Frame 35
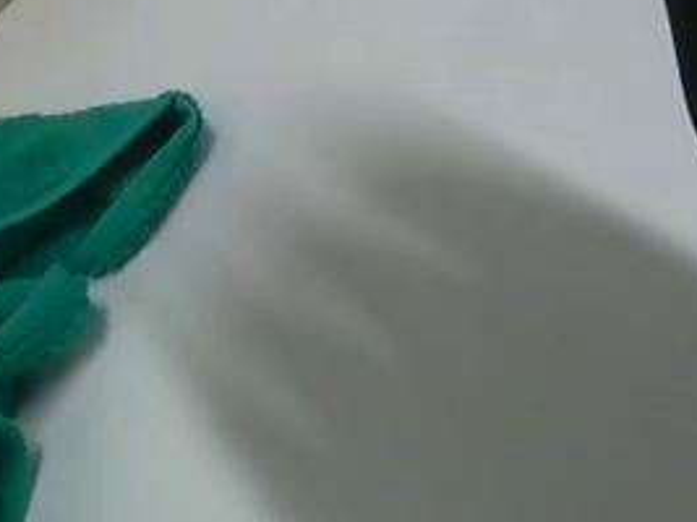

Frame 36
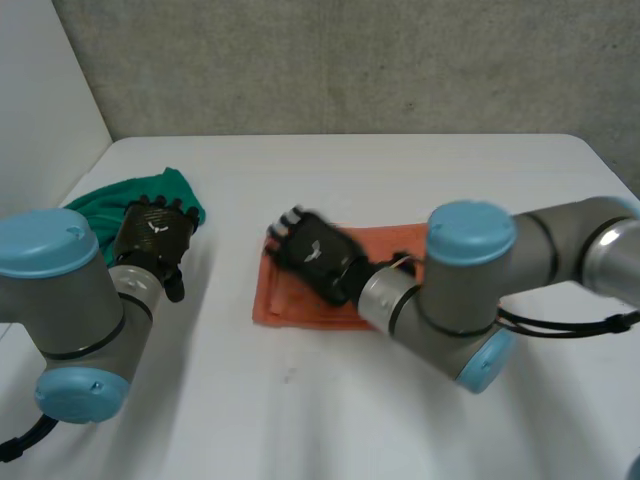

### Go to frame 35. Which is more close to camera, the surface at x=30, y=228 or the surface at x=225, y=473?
surface at x=225, y=473

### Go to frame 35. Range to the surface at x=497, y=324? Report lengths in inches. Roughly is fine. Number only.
8

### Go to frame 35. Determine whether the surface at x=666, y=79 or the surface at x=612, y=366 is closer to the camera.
surface at x=612, y=366

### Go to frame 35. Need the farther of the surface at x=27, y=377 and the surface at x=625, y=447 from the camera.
surface at x=27, y=377

